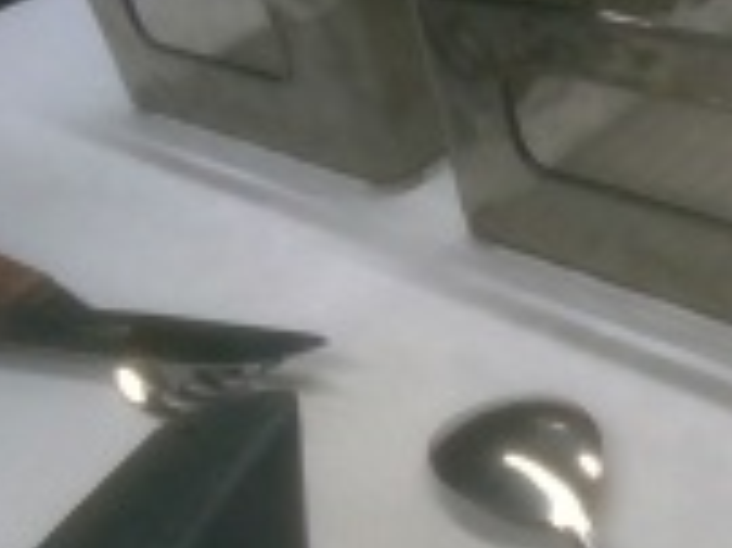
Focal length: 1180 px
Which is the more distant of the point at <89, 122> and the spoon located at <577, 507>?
point at <89, 122>
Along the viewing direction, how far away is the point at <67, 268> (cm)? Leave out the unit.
38.6
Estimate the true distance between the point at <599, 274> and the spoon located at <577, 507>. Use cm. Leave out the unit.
8.1
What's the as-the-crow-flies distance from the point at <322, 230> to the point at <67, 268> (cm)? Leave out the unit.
8.1
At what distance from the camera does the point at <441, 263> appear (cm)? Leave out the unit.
33.7
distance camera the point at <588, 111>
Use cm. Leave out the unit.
37.1
